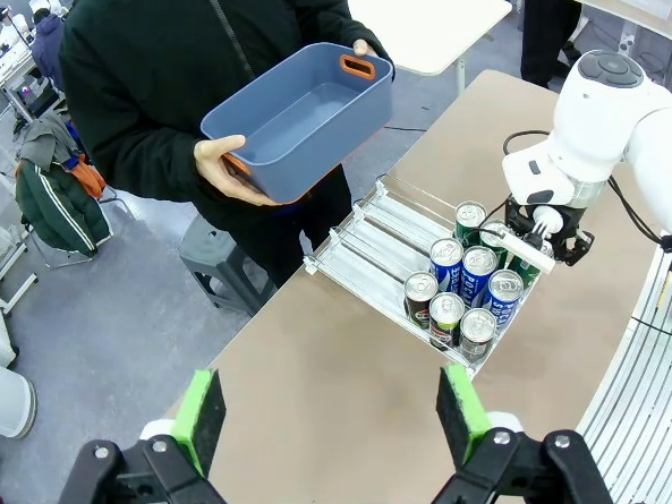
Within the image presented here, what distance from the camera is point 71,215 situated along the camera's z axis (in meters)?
1.830

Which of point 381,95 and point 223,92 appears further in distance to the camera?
point 223,92

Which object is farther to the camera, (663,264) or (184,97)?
(663,264)

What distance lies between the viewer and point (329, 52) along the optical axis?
0.657m

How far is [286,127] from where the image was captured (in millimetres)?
670

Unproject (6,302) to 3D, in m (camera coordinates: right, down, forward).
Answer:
(-2.320, 0.368, 2.184)

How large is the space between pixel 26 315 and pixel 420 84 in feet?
9.670

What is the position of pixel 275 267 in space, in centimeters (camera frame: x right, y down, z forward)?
(-16.5, 4.4, 111.5)

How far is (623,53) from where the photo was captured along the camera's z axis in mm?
1265

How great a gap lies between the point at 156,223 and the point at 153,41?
184.7cm

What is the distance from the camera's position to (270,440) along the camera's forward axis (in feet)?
2.108

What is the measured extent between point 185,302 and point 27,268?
1500 millimetres

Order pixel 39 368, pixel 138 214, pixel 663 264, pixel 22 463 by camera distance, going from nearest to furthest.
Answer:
1. pixel 663 264
2. pixel 22 463
3. pixel 39 368
4. pixel 138 214

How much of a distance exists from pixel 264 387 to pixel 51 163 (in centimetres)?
180.4

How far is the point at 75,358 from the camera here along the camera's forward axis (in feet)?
6.033

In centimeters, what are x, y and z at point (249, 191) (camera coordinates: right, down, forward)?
(-12.4, -8.6, 57.3)

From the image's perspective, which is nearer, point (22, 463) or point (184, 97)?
point (184, 97)

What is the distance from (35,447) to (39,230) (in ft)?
3.919

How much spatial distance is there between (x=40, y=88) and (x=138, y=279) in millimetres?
2029

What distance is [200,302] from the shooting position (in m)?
1.875

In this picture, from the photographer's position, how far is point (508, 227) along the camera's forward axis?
1.537ft

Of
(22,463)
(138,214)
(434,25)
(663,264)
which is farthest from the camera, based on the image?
(138,214)

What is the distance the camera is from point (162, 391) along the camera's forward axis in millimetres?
1663
